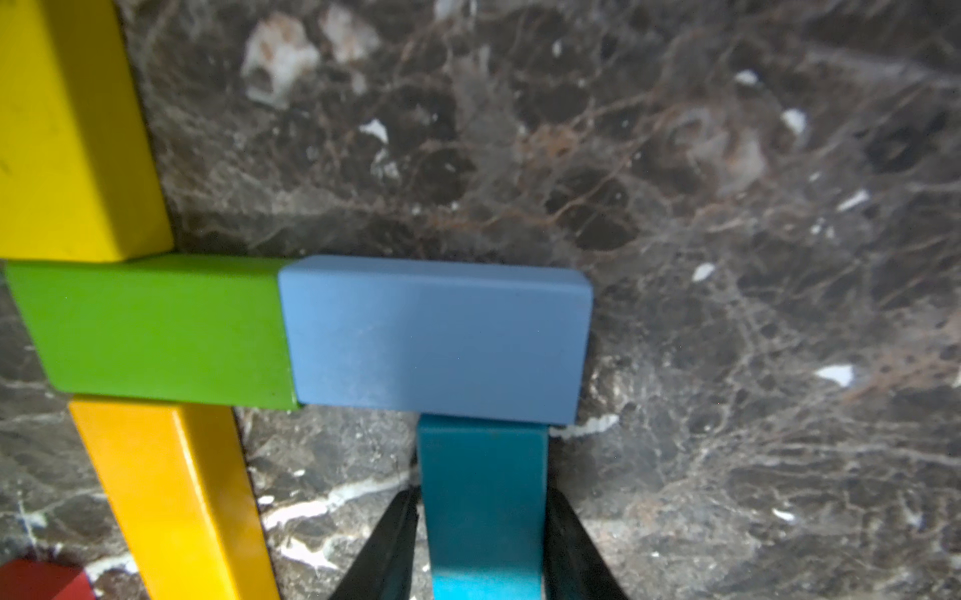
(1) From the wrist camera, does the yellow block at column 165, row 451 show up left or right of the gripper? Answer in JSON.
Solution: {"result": "left"}
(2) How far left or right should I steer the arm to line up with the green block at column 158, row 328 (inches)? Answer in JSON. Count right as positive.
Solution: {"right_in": -2.6}
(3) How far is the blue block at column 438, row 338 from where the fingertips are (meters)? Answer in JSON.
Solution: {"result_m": 0.054}
